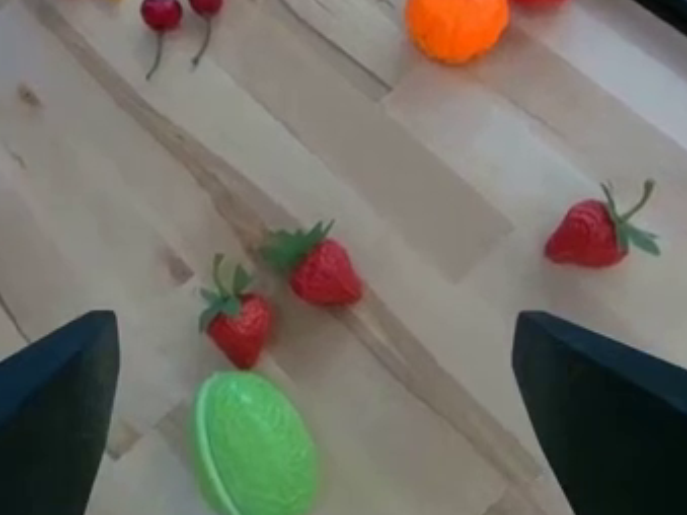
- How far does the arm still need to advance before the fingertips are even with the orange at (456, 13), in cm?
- 25.1 centimeters
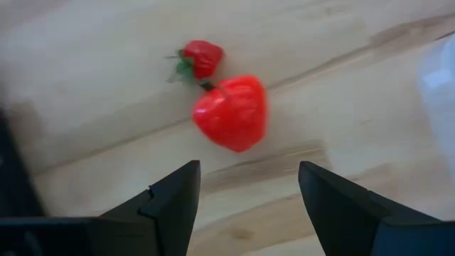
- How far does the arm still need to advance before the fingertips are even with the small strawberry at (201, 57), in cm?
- 9.4 centimeters
